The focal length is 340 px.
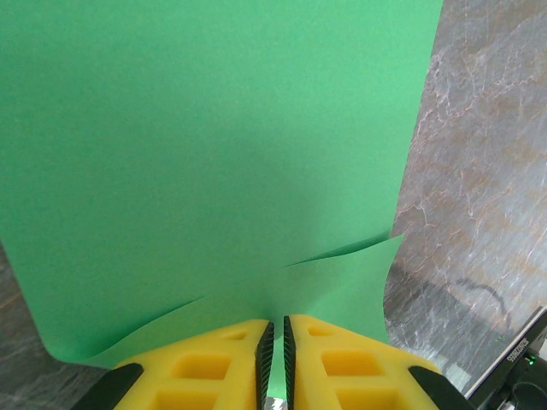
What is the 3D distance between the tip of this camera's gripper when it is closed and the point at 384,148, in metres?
0.060

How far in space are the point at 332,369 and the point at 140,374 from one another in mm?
38

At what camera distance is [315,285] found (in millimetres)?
99

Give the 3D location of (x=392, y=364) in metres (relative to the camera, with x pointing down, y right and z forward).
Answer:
(0.030, 0.024, 0.064)

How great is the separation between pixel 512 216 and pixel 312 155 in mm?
170

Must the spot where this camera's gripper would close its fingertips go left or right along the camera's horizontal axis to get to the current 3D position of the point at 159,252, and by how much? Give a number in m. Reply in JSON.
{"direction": "left", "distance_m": 0.023}

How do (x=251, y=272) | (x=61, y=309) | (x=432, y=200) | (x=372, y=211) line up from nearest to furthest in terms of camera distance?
(x=61, y=309) < (x=251, y=272) < (x=372, y=211) < (x=432, y=200)

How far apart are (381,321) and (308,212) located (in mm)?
69

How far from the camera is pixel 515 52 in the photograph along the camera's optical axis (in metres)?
0.120

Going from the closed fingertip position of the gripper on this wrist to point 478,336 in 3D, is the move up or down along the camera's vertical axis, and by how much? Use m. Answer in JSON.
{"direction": "down", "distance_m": 0.062}

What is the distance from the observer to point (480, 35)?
0.103 meters

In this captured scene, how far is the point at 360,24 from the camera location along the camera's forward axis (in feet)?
0.240

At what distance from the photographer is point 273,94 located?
0.221 feet

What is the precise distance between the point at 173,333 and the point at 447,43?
10.5 centimetres

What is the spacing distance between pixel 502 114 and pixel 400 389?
0.124 m

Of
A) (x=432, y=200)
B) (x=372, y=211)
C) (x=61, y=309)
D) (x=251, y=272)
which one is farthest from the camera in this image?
(x=432, y=200)

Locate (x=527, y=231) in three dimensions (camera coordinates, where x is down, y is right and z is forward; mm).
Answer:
(17, 173, 223)

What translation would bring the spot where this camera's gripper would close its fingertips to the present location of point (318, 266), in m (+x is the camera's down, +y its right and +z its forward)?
(-0.017, 0.013, 0.003)

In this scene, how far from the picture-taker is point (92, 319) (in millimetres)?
62

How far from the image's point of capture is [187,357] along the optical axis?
6.9cm

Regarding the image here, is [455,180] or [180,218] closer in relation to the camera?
[180,218]

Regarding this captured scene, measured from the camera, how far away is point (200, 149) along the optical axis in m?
0.063

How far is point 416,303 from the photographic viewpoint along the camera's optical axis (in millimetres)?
152

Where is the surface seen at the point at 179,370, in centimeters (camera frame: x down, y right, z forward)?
(3.3, -1.8, 6.8)

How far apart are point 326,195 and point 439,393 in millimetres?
49

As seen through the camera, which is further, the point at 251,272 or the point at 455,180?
the point at 455,180

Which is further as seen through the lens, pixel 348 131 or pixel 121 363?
pixel 348 131
